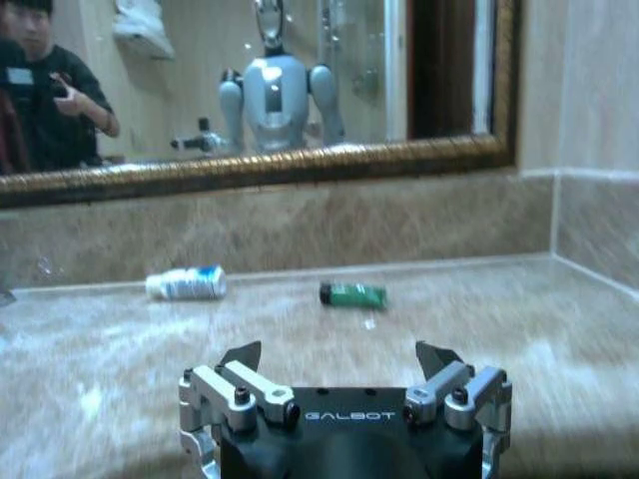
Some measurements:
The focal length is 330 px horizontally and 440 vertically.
the white-and-blue tube len (m) ... 0.147
distance from camera to the white-and-blue tube (m) ... 0.553
